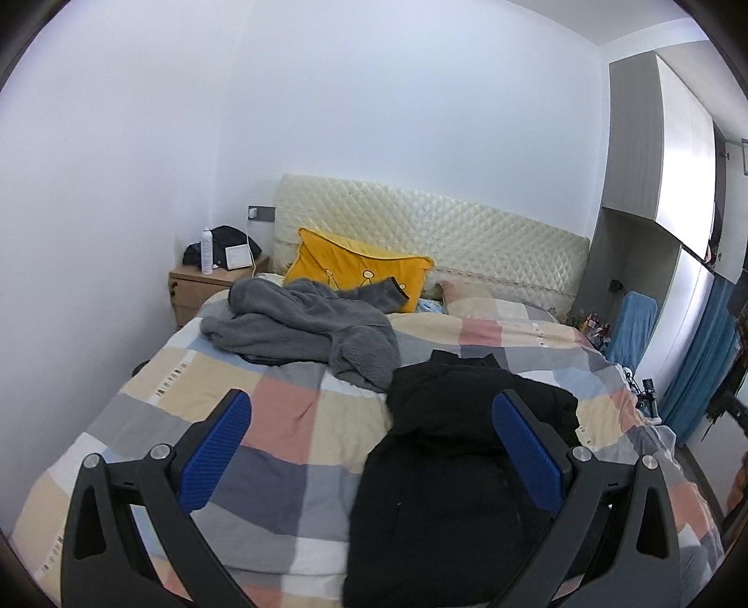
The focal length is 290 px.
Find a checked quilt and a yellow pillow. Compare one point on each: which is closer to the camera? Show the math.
Checked quilt: at (290, 421), depth ≈ 59.5 cm
Yellow pillow: at (356, 271), depth ≈ 129.3 cm
Depths: 59.5 < 129.3
Closer to the camera: checked quilt
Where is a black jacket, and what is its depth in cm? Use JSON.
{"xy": [449, 467], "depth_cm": 47.9}
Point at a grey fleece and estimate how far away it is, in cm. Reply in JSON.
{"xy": [303, 332], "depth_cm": 84.0}
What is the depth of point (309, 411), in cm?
63.3
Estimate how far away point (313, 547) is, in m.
0.335
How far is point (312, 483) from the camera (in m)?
0.453
